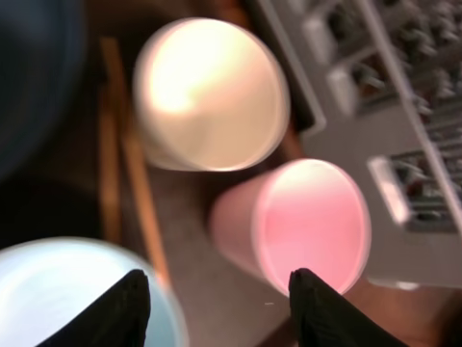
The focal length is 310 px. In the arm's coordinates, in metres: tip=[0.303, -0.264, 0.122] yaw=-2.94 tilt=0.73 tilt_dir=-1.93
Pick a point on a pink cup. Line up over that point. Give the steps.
Pink cup: at (290, 222)
Going straight down, the gripper lands at: (134, 248)
Offset right in the picture ≈ 0.092 m
Offset up in the picture ≈ 0.018 m
Picture right, in the arm's axes = (cos(yaw), sin(yaw)) = (cos(-2.94), sin(-2.94)) = (-0.980, -0.200)
Picture up, in the arm's axes = (-sin(yaw), cos(yaw)) = (0.200, -0.980)
Move = offset right * picture right + offset up * picture up = 0.092 * (-0.980, -0.200) + 0.018 * (0.200, -0.980) = (-0.087, -0.036) m
New position = tip + move = (0.303, -0.264) + (-0.087, -0.036) = (0.216, -0.300) m
Distance to move = sqrt((-0.087)^2 + (-0.036)^2) = 0.094 m
Lined up before the move (within 0.02 m)? 0.094 >= 0.02, so no
